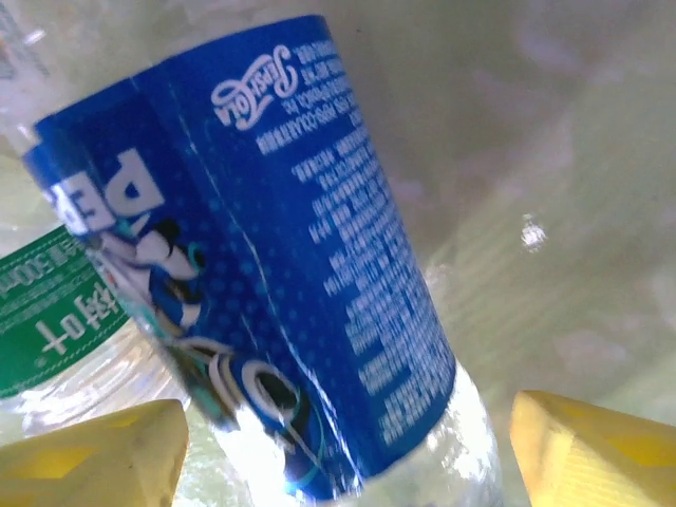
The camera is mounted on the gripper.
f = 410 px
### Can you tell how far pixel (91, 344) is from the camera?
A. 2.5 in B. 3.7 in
B. 3.7 in

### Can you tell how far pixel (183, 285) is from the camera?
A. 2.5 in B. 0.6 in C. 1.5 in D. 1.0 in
A. 2.5 in

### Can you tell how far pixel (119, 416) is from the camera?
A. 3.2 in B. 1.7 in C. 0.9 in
A. 3.2 in

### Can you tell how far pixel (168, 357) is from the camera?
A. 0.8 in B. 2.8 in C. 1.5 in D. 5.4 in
B. 2.8 in

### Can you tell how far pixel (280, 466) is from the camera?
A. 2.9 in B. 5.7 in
A. 2.9 in

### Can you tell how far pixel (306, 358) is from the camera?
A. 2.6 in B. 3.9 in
A. 2.6 in

